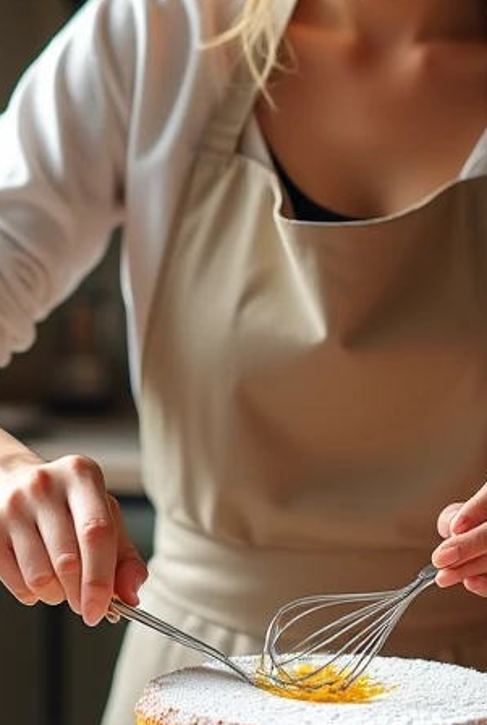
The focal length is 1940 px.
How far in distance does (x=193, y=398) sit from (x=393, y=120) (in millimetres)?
286

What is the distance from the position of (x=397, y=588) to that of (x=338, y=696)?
0.32 m

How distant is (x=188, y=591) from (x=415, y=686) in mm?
403

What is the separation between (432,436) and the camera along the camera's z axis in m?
1.51

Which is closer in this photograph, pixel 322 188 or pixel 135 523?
pixel 322 188

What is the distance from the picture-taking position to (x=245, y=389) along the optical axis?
1.52 m

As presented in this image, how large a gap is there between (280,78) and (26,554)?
2.04 feet

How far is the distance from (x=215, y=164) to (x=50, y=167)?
134mm

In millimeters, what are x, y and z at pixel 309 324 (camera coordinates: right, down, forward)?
(52, -30, 1509)

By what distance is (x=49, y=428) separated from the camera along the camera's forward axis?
3072 millimetres

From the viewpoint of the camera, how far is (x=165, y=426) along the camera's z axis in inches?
61.9

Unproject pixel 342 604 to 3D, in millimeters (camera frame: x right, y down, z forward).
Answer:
(75, 185, 1480)

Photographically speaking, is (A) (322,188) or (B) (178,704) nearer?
(B) (178,704)

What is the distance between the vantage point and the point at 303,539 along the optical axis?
1.51m

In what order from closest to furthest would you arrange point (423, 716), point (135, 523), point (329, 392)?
point (423, 716) < point (329, 392) < point (135, 523)

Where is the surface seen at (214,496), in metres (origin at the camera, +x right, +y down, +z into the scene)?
(-0.02, 0.11, 1.53)

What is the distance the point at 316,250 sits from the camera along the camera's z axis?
4.95 feet

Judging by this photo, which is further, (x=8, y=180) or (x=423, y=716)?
(x=8, y=180)

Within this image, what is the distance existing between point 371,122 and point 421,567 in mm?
374

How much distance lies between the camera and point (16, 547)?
3.73 ft

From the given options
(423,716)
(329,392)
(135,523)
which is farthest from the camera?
(135,523)

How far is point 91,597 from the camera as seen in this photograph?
3.61ft

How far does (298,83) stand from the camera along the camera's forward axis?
5.31 feet
